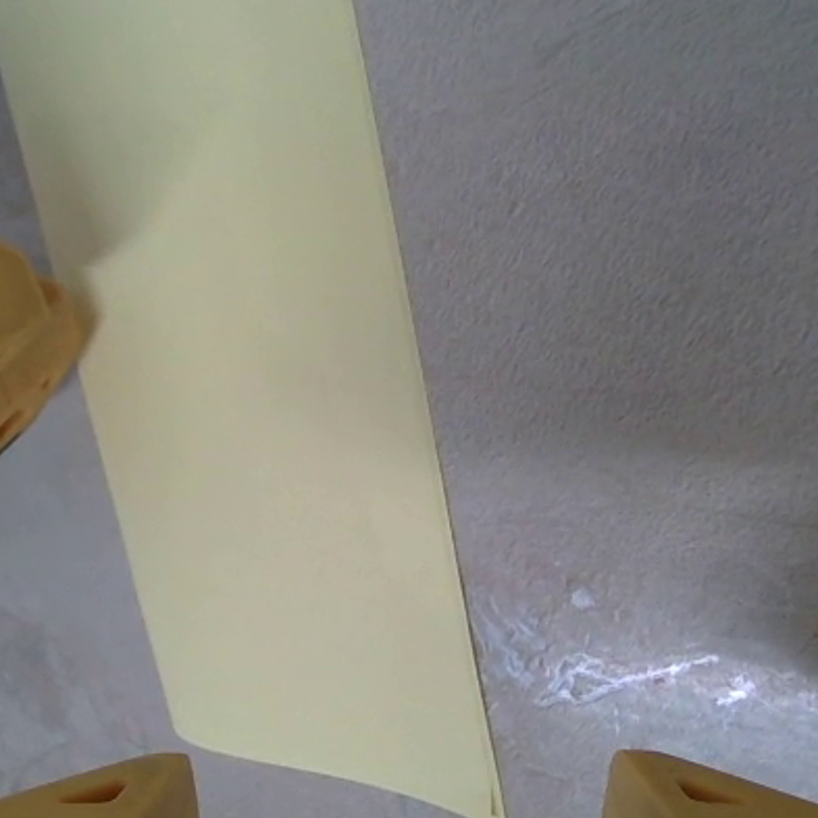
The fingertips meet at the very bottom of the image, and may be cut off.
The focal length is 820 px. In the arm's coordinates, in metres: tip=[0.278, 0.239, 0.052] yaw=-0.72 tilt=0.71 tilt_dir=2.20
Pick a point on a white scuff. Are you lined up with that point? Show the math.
White scuff: pixel (610, 671)
Where the gripper would land if lowered straight down: (580, 653)
Offset right in the image ≈ 0.005 m
Offset up in the image ≈ -0.001 m
Image right, in the arm's axes = (cos(yaw), sin(yaw)) = (cos(-0.72), sin(-0.72)) = (0.752, -0.659)
Image up, in the arm's axes = (-sin(yaw), cos(yaw)) = (0.659, 0.752)
Move = offset right × image right + offset up × image up = 0.005 × (0.752, -0.659) + (-0.001) × (0.659, 0.752) = (0.003, -0.004) m
New position = tip + move = (0.278, 0.239) + (0.003, -0.004) = (0.281, 0.235) m
Length of the move = √(0.003² + (-0.004)²) = 0.005 m
Lined up (within 0.02 m)? 0.005 < 0.02, so yes
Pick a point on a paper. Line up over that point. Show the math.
Paper: pixel (267, 417)
Where the gripper would land if lowered straight down: (580, 653)
Offset right in the image ≈ -0.068 m
Offset up in the image ≈ 0.027 m
Image right, in the arm's axes = (cos(yaw), sin(yaw)) = (cos(-0.72), sin(-0.72)) = (0.752, -0.659)
Image up, in the arm's axes = (-sin(yaw), cos(yaw)) = (0.659, 0.752)
Move = offset right × image right + offset up × image up = -0.068 × (0.752, -0.659) + 0.027 × (0.659, 0.752) = (-0.033, 0.065) m
New position = tip + move = (0.278, 0.239) + (-0.033, 0.065) = (0.245, 0.304) m
Length of the move = √((-0.033)² + 0.065²) = 0.073 m
Lined up before the move (within 0.02 m)? 0.073 ≥ 0.02, so no
